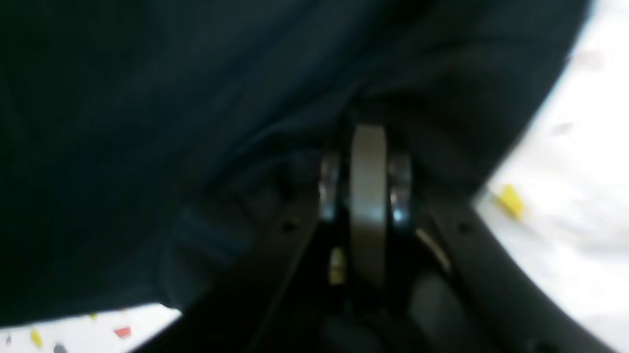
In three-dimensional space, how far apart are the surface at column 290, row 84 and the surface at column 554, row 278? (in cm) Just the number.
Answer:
12.6
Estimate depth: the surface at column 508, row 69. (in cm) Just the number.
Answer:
14.1
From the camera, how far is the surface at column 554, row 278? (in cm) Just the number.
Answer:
14.8
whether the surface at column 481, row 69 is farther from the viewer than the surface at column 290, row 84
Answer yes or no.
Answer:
no
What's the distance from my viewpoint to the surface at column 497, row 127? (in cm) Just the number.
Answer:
14.4
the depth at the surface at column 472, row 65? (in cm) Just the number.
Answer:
14.5
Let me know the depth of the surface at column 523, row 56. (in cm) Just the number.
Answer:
13.9
